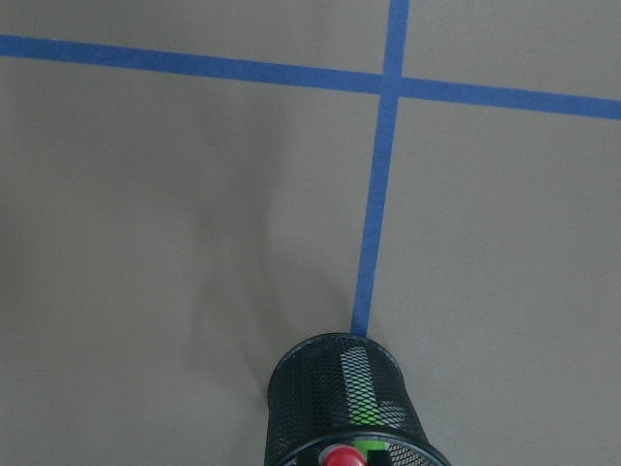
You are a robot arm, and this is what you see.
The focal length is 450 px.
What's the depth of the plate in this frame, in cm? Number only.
Not in view
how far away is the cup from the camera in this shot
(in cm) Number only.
21.2
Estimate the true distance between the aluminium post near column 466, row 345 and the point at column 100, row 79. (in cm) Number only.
Not in the image
